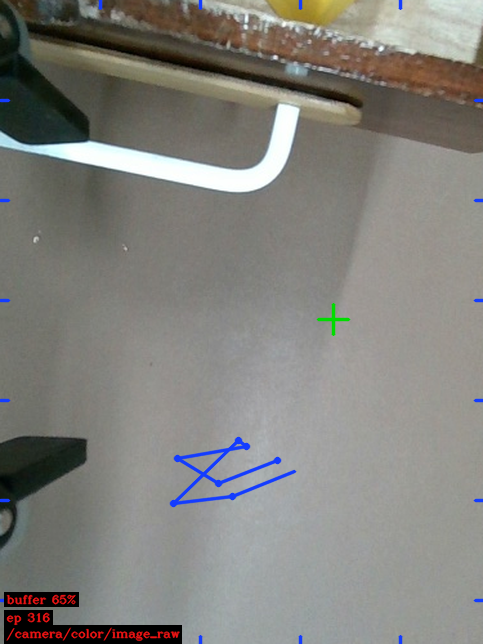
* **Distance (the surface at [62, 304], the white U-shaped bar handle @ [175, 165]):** 205 millimeters
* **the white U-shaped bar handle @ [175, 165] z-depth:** 139 millimeters
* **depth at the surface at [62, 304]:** 318 millimeters
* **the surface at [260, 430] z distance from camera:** 340 millimeters
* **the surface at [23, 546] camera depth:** 351 millimeters
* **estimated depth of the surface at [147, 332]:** 324 millimeters
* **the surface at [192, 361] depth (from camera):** 329 millimeters
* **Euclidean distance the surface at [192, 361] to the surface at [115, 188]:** 118 millimeters
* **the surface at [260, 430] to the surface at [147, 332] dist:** 101 millimeters
